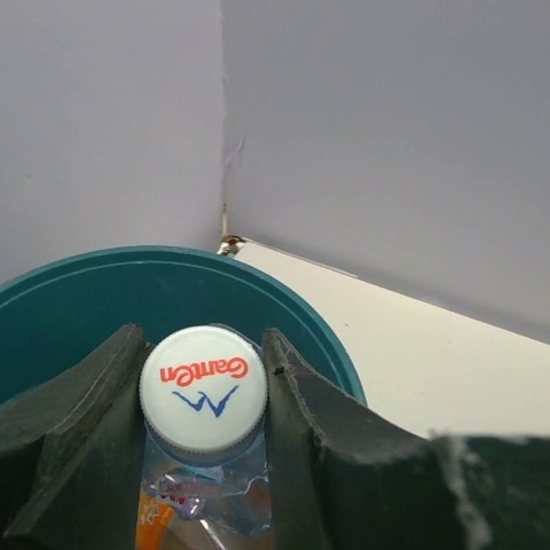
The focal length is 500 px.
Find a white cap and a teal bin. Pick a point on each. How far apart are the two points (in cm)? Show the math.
White cap: pixel (201, 378), depth ~ 11.4 cm
Teal bin: pixel (32, 327), depth ~ 31.8 cm
Difference across the image ~ 11.7 cm
Depth difference = 31.8 - 11.4 = 20.4 cm
Total distance = sqrt(difference across the image**2 + depth difference**2) = sqrt(11.7**2 + 20.4**2) = 23.5 cm
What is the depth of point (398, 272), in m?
0.668
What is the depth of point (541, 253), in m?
0.553
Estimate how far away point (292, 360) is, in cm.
11.3
